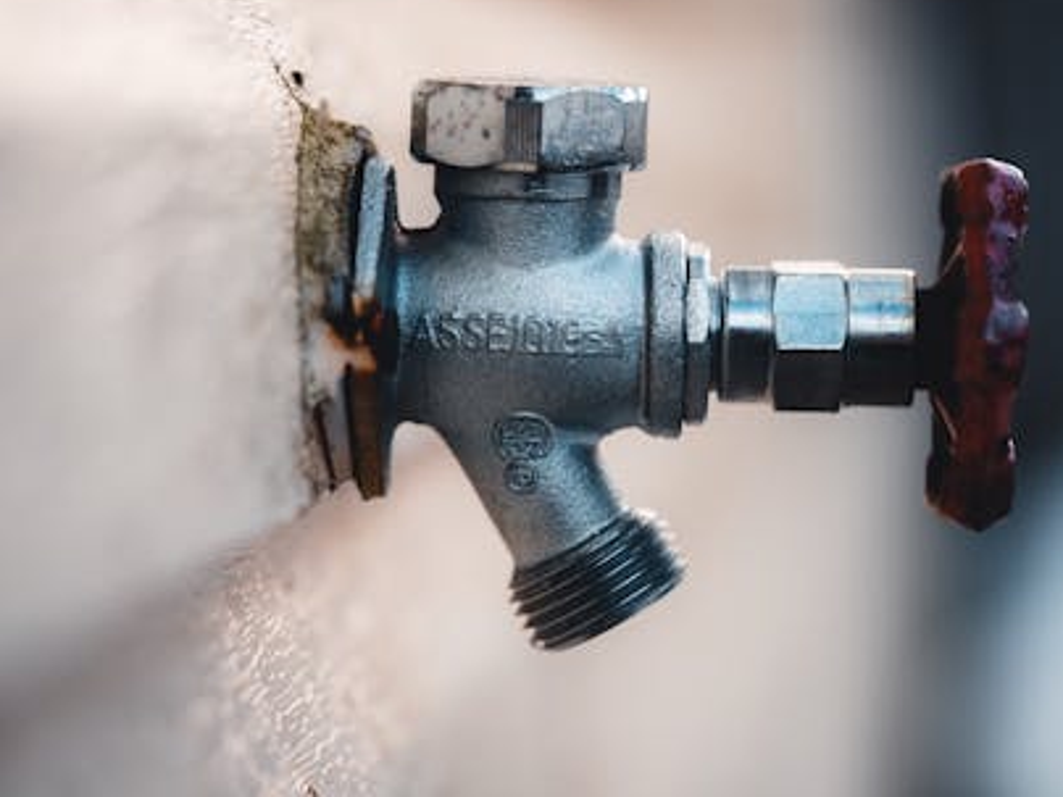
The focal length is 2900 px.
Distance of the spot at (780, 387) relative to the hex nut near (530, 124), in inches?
2.4in
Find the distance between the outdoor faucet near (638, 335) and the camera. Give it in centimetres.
47.1cm
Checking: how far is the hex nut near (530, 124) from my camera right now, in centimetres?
46.1cm
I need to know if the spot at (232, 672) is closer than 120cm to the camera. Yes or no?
yes
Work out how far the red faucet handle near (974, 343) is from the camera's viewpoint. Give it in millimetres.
453mm
